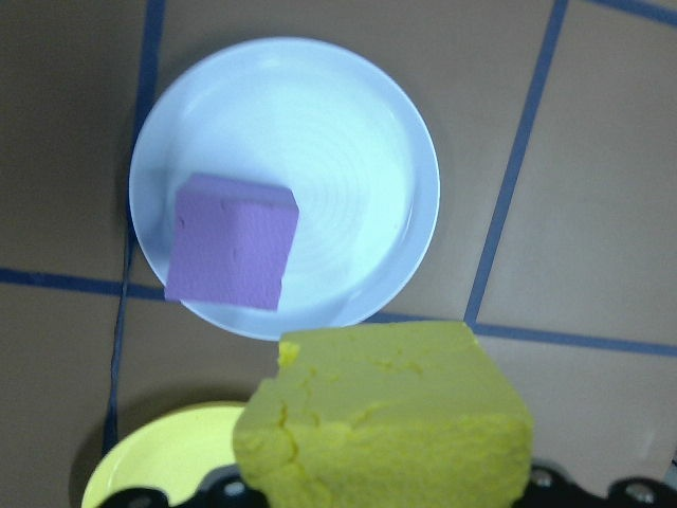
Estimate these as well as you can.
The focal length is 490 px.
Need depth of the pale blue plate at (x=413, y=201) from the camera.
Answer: The depth at the pale blue plate at (x=413, y=201) is 33.9 cm.
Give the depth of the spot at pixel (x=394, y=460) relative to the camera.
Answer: By my estimate, the spot at pixel (x=394, y=460) is 10.7 cm from the camera.
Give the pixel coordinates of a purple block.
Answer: (x=235, y=241)
